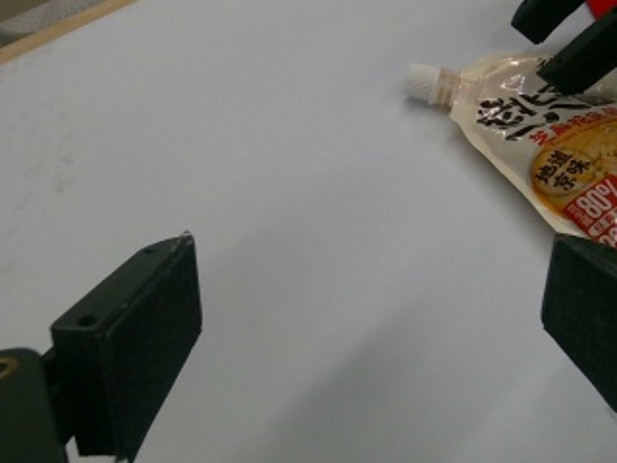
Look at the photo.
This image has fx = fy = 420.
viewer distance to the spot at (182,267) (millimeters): 88
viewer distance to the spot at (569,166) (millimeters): 166
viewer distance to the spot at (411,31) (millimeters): 271
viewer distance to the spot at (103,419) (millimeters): 66
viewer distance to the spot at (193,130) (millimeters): 252
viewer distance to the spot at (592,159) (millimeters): 164
